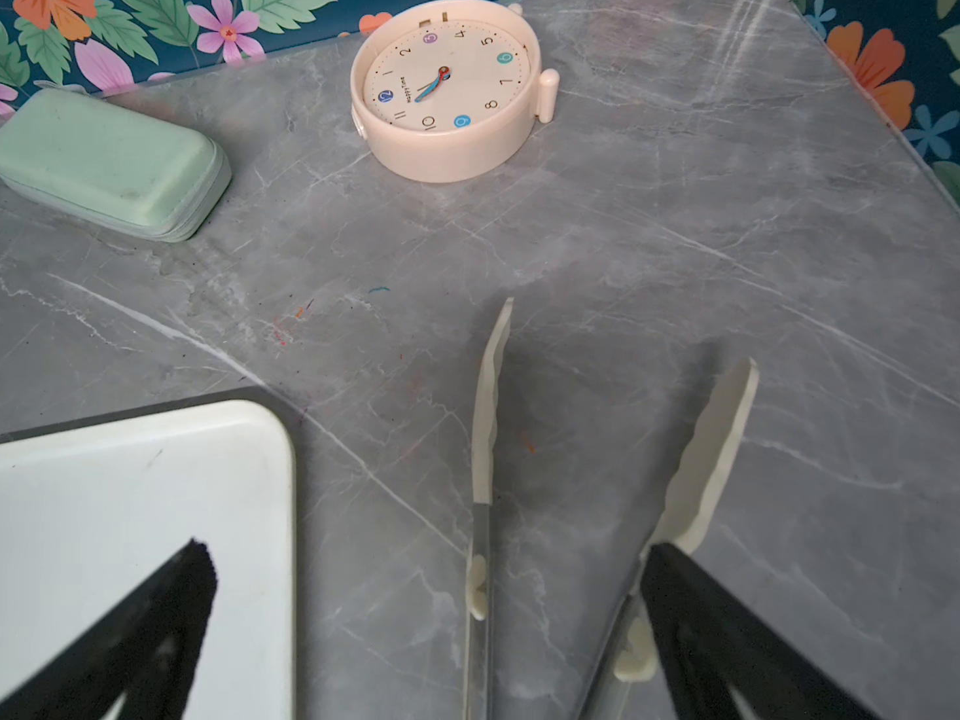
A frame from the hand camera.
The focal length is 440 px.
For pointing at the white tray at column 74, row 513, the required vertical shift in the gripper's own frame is down.
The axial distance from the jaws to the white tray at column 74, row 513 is 101 millimeters.
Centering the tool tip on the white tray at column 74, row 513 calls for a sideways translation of 181 millimeters left.
